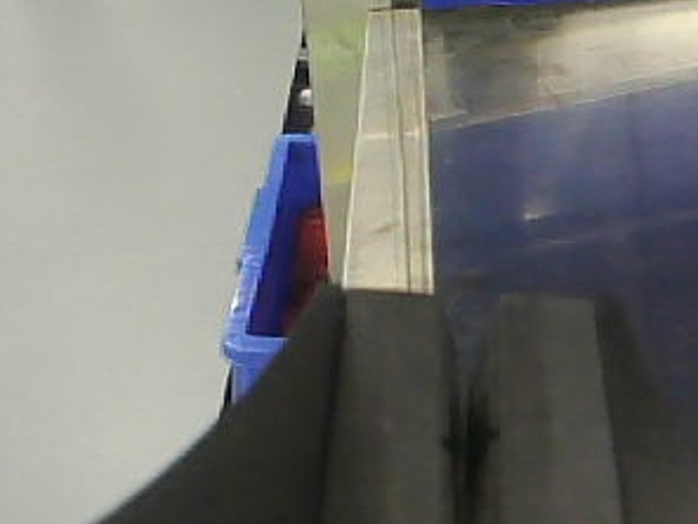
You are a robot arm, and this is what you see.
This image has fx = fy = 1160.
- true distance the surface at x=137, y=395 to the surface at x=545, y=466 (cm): 150
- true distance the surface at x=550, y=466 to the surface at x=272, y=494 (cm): 2
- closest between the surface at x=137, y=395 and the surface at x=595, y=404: surface at x=595, y=404
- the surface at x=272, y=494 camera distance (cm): 8
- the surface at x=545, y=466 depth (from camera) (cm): 9
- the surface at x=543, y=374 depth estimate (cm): 10
